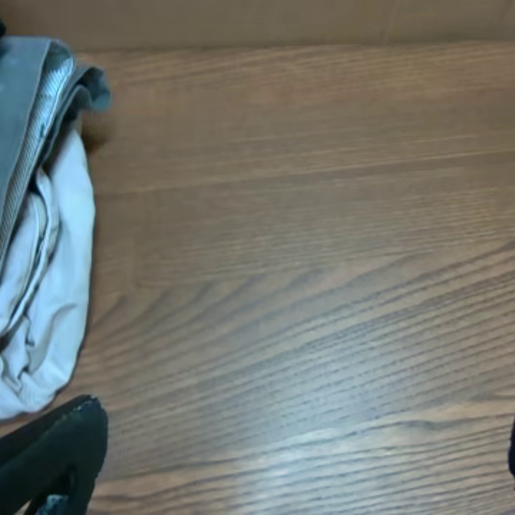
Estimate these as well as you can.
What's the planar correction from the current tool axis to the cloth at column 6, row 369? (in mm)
Move 183 mm left and 109 mm down.

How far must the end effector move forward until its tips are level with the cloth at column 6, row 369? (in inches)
Something like 5.8 in.

